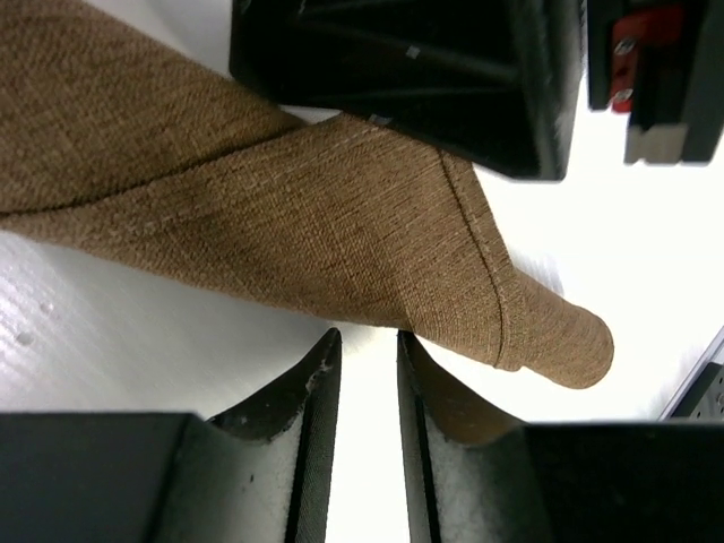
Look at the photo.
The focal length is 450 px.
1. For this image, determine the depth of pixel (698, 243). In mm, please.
About 307 mm
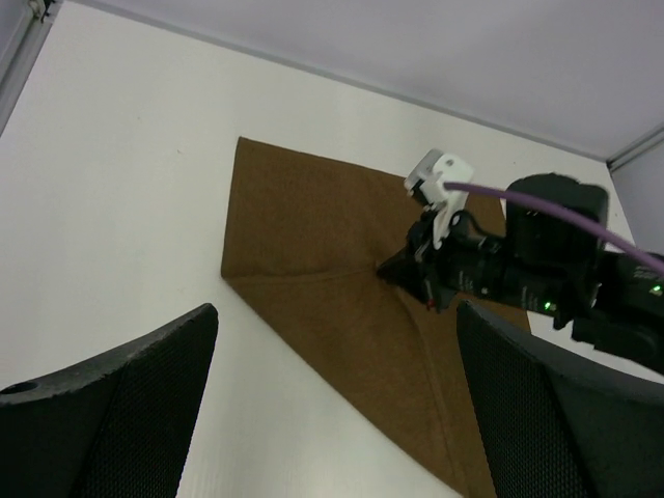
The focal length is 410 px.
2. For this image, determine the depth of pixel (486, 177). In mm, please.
About 746 mm
